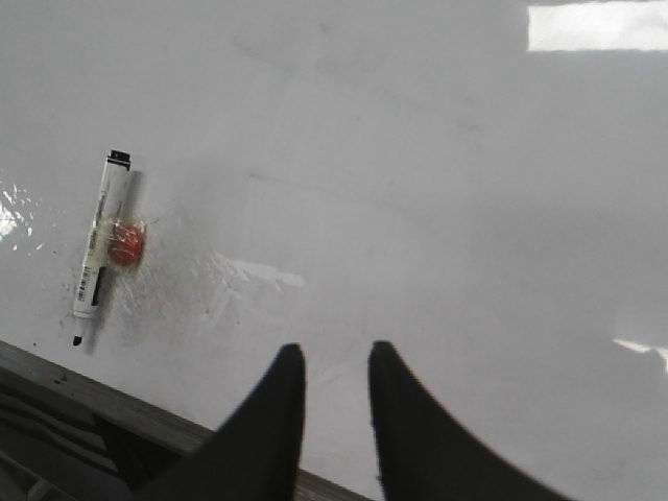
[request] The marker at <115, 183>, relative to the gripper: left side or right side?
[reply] left
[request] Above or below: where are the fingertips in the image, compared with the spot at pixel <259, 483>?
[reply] above
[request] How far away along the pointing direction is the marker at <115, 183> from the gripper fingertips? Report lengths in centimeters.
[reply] 25.8 centimeters
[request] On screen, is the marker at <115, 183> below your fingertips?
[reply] no
